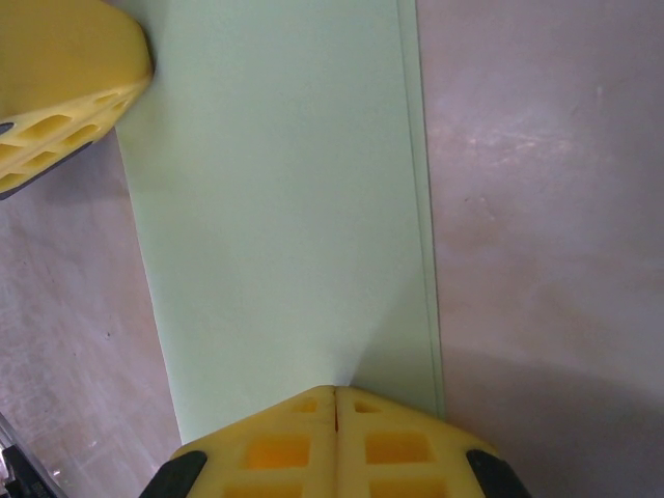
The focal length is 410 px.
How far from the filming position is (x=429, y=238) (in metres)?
0.070

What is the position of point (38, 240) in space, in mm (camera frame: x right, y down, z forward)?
(-143, -7, 198)

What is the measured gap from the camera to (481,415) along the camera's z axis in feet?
0.238

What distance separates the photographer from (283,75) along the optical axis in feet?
0.264

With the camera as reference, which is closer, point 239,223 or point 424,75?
point 424,75

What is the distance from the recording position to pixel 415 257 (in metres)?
0.073

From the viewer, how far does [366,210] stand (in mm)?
76

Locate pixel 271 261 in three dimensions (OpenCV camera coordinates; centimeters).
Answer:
(-1.4, 0.2, 9.6)

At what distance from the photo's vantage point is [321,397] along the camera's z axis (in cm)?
8.3

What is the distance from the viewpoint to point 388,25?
6.5 centimetres

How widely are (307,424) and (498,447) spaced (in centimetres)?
3.4

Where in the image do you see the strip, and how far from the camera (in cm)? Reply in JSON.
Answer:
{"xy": [280, 208], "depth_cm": 9.0}

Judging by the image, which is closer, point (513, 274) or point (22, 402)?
point (513, 274)

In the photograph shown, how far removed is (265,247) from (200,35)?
0.165 ft

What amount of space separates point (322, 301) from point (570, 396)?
4.9 cm

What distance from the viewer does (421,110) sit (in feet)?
0.214

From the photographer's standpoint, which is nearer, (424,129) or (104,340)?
(424,129)

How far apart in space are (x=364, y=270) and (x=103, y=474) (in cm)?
23.9
